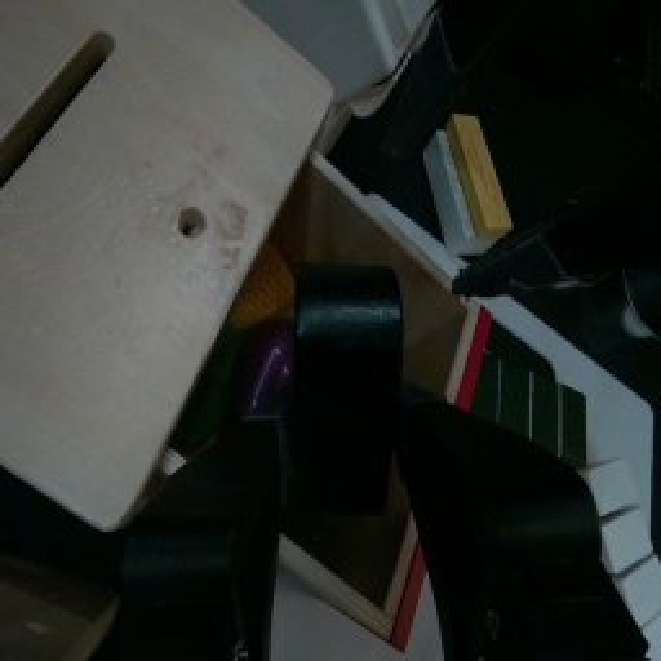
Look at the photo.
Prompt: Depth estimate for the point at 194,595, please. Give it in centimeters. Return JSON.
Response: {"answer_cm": 6.9}

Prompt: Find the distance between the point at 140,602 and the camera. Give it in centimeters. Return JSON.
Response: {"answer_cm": 6.9}

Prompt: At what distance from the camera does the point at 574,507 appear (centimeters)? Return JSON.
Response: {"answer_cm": 7.3}

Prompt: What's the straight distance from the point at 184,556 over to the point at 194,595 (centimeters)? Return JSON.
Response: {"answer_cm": 0.5}

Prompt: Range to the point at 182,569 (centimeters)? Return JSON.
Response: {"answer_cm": 6.9}

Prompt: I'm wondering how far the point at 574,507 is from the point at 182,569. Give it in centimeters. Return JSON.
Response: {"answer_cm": 7.0}

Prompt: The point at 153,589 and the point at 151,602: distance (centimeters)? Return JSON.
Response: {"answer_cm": 0.2}

